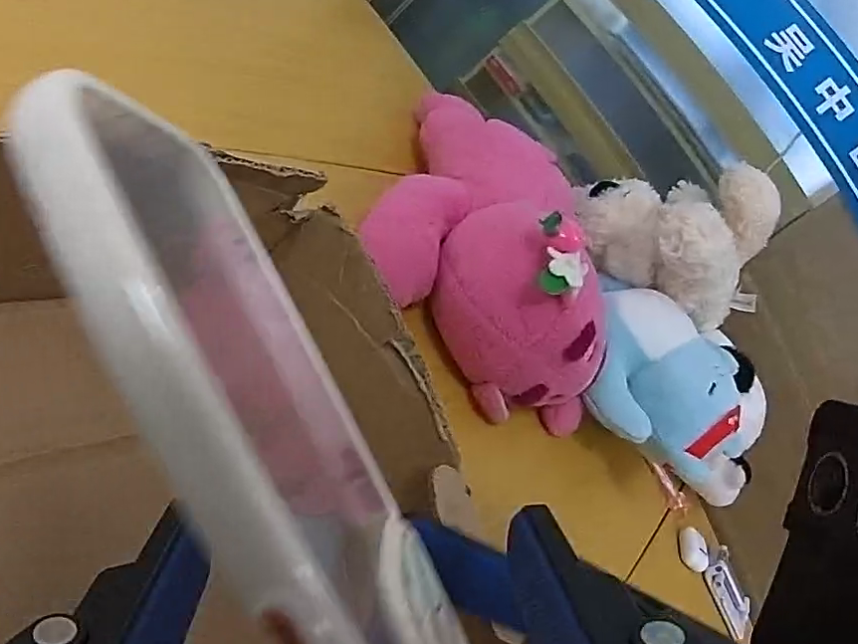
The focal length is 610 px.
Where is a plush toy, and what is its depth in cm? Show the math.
Position in the image: (483, 241)
Endpoints: (432, 314), (572, 208)
Size in the image = √((572 - 432)² + (314 - 208)²) = 176 px
Actual size ≈ 11.2 cm
Depth = focal length · actual size / size in the image = 610 · 11.2 / 176 = 38.8 cm
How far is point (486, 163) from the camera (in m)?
0.45
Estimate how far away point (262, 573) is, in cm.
7.4
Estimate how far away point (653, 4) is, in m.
0.59
